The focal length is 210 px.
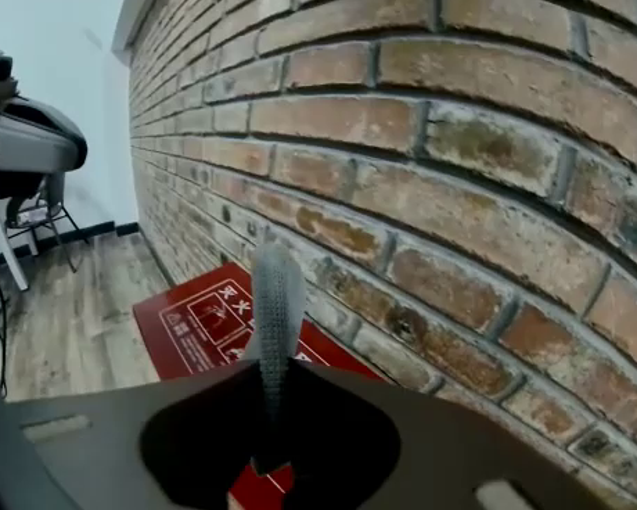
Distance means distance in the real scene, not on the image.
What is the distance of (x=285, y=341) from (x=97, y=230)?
2.085m

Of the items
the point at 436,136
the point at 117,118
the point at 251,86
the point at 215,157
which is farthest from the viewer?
the point at 117,118

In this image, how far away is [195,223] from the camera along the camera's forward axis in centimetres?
50.0

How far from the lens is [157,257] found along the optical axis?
3.529 feet

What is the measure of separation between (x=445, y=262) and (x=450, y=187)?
6.4 centimetres

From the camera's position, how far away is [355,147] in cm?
20.0

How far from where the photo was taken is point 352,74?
6.85 inches

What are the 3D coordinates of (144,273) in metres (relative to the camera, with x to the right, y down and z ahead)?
(-1.033, 0.110, 0.978)

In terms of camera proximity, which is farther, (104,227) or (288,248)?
(104,227)

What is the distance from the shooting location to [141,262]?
1.055 metres

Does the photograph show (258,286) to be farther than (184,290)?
No

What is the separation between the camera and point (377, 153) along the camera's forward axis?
18.9 centimetres

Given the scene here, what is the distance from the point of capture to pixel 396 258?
0.678 feet

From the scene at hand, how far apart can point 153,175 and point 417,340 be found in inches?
42.05

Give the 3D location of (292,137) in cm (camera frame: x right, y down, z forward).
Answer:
(-2.8, -14.7, 24.0)

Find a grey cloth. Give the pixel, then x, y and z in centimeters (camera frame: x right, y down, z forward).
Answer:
(276, 300), at (-2.0, 2.2, 9.8)

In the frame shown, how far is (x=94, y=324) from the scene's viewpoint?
58.7cm

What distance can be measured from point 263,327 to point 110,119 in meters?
1.909
